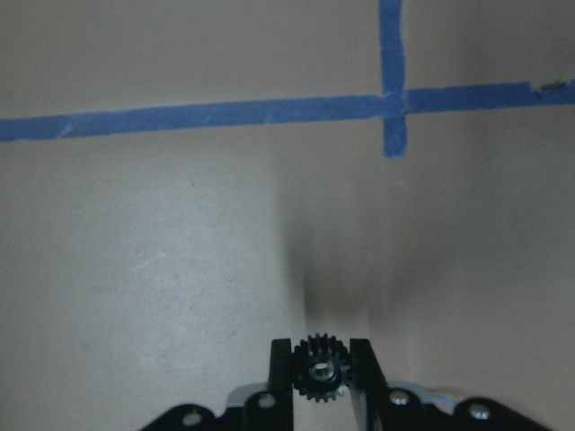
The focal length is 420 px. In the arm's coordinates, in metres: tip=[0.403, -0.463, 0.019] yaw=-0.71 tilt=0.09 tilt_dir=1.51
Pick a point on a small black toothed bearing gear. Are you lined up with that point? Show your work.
Small black toothed bearing gear: at (322, 363)
Going straight down, the gripper lands at: (320, 365)
Offset right in the image: about 0.001 m
Offset up in the image: about 0.006 m
Image right, in the arm's axes = (cos(yaw), sin(yaw)) = (cos(-0.71), sin(-0.71)) = (0.758, -0.652)
Image up, in the arm's axes = (-sin(yaw), cos(yaw)) = (0.652, 0.758)
Move = offset right * image right + offset up * image up = 0.001 * (0.758, -0.652) + 0.006 * (0.652, 0.758) = (0.005, 0.004) m
Goal = tip + move = (0.403, -0.463) + (0.005, 0.004) = (0.408, -0.459) m
Length of the move = sqrt(0.005^2 + 0.004^2) = 0.006 m
Lined up (within 0.02 m)? 0.006 < 0.02, so yes
